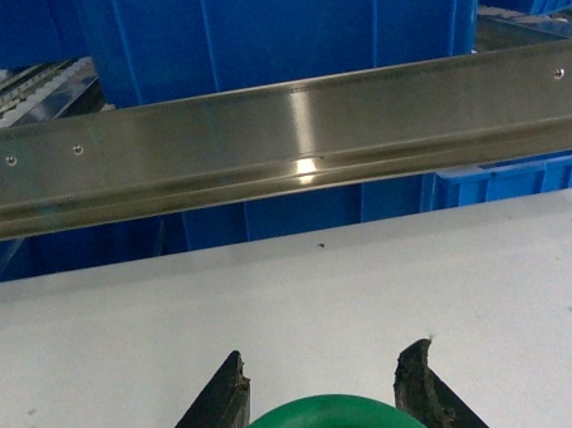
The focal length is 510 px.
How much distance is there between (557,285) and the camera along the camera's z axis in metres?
0.447

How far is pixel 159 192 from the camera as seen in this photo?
0.445 meters

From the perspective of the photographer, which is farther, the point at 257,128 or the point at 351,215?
the point at 351,215

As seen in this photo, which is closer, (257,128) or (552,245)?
(257,128)

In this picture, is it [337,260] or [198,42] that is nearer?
[198,42]

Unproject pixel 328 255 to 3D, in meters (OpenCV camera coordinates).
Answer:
(0.041, 0.042, 0.505)

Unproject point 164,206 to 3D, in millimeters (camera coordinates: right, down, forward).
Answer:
(-111, -7, 452)

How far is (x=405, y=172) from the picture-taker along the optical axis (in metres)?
0.468

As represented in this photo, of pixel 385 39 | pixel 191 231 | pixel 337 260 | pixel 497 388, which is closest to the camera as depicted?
pixel 497 388

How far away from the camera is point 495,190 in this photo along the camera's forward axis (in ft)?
3.351

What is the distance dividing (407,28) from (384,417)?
40.8 centimetres

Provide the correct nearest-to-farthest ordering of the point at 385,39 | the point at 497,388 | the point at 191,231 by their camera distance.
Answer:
1. the point at 497,388
2. the point at 385,39
3. the point at 191,231

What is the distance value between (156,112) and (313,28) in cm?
14.3

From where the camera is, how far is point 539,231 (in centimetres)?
50.9

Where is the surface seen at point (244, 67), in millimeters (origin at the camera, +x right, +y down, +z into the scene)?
(-36, -121, 425)

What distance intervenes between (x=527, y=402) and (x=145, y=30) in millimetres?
403

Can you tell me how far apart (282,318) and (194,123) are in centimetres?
18.4

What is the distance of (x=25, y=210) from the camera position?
1.442 feet

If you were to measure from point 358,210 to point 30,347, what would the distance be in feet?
1.717

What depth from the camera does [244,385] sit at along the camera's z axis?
81mm

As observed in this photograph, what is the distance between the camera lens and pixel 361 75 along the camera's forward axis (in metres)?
0.411

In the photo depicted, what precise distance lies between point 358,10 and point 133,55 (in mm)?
183

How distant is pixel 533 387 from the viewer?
0.367 m
